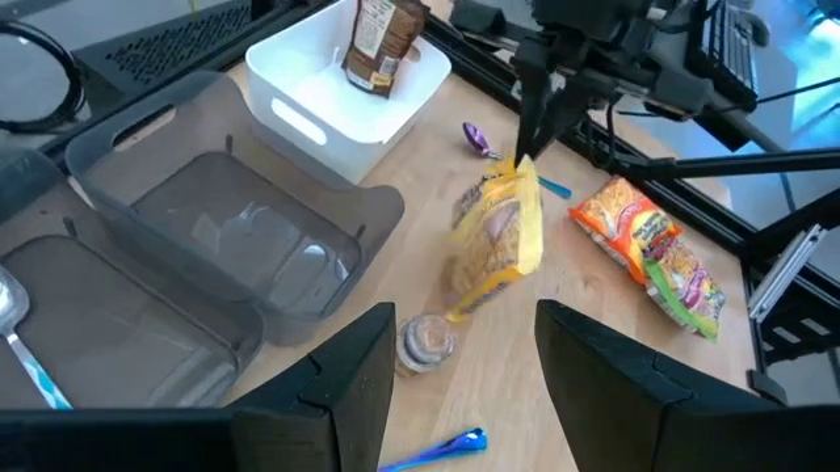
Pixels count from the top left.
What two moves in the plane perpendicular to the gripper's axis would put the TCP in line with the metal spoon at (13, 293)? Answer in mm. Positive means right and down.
-267, 66
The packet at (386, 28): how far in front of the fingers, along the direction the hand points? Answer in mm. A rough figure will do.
401
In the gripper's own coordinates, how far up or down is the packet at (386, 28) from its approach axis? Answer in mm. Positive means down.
-114
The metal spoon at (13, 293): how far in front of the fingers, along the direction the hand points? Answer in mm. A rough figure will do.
139
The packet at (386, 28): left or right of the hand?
left
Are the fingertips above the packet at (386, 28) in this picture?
no
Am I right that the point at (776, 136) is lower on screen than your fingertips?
no
